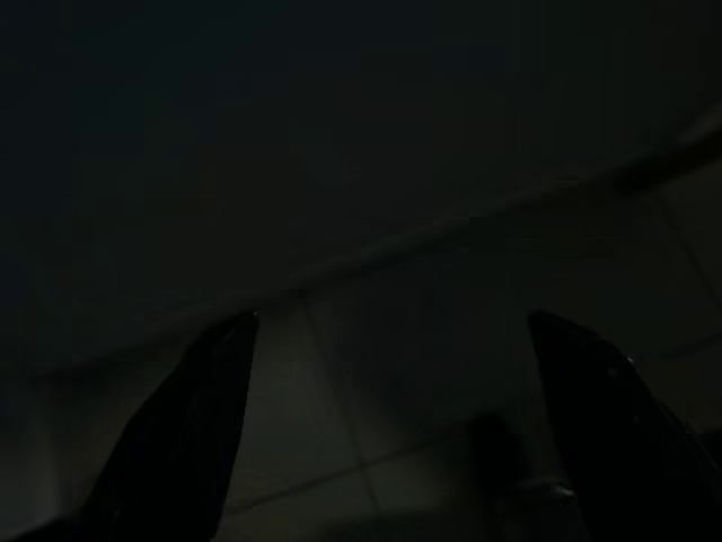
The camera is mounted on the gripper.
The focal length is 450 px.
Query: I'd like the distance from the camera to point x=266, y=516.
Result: ~24.1 inches
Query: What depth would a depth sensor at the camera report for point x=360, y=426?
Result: ~25.1 inches
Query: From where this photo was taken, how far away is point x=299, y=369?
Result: ~26.0 inches
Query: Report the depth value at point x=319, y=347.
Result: ~26.2 inches
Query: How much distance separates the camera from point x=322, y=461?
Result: ~24.7 inches
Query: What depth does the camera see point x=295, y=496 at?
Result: ~24.4 inches
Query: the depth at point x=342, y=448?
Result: ~24.8 inches
